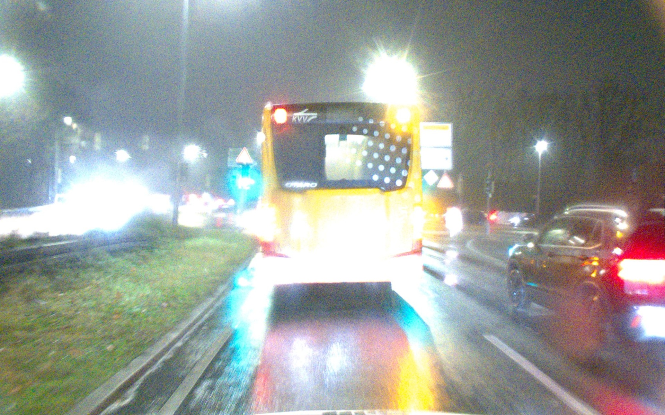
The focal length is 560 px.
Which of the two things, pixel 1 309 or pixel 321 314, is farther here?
pixel 321 314

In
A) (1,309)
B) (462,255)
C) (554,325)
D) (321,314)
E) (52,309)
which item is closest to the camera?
(1,309)

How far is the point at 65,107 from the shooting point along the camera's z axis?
5053 centimetres

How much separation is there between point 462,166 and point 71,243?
24.7 metres

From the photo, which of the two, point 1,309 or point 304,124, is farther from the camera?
point 304,124

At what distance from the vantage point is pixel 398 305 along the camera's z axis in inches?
342

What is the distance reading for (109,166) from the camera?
320 inches

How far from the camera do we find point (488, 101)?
1195 inches

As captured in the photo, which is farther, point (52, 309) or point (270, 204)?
point (270, 204)

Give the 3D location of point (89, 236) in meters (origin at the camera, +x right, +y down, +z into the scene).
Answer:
(-4.23, 0.52, 9.51)

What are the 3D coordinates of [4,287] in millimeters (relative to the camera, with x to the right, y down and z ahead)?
(-4054, 974, 6803)

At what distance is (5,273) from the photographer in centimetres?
690

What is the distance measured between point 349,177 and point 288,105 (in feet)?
4.36

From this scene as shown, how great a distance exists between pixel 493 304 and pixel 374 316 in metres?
2.07

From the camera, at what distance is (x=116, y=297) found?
782cm

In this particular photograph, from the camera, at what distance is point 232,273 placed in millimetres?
11680

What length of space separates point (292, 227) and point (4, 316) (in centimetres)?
367

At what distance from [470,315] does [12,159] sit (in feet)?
140

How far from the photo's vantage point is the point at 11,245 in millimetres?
6955

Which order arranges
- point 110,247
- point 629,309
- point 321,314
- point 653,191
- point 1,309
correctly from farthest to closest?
point 653,191, point 110,247, point 321,314, point 1,309, point 629,309

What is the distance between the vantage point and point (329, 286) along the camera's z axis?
805 cm

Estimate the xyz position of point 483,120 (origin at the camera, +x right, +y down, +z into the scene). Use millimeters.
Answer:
(7924, -4342, 30456)

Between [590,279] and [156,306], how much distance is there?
18.0ft
